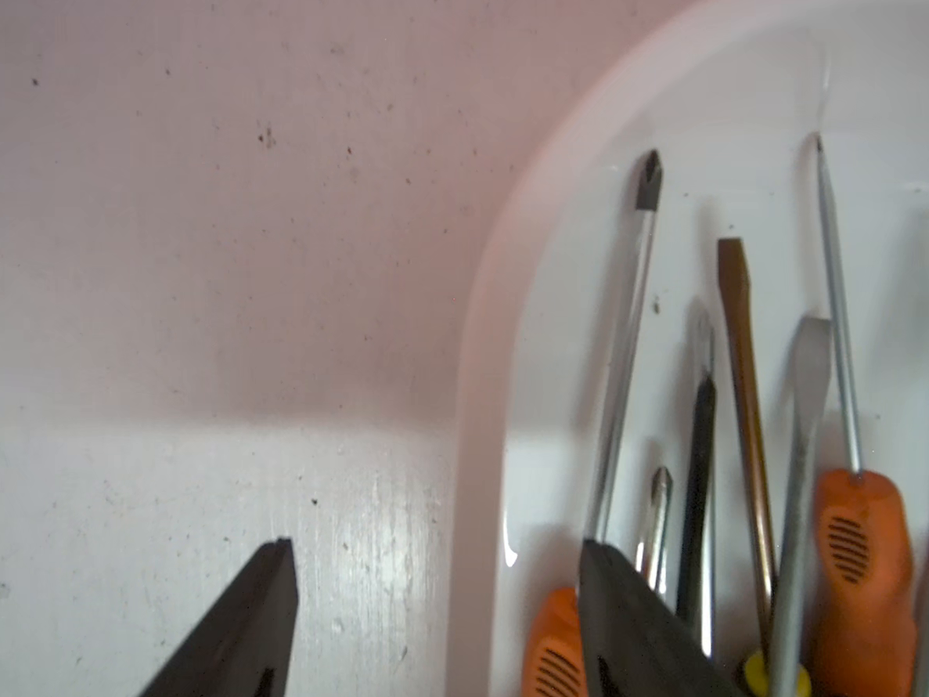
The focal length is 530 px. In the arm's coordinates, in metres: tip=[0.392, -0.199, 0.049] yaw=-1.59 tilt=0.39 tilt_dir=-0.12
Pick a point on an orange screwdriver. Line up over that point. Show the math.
Orange screwdriver: pixel (865, 630)
Spot straight below the gripper: (425, 486)
Gap right in the image ≈ 0.100 m
Gap up in the image ≈ -0.027 m
Image right, in the arm's axes = (cos(yaw), sin(yaw)) = (cos(-1.59), sin(-1.59)) = (-0.019, -1.000)
Image up, in the arm's axes = (-sin(yaw), cos(yaw)) = (1.000, -0.019)
Move = gap right × image right + gap up × image up = 0.100 × (-0.019, -1.000) + (-0.027) × (1.000, -0.019) = (-0.029, -0.099) m
Target = tip + move = (0.392, -0.199) + (-0.029, -0.099) = (0.363, -0.298) m
Distance to move = √((-0.029)² + (-0.099)²) = 0.103 m
Lined up already (within 0.02 m)? 0.103 ≥ 0.02, so no
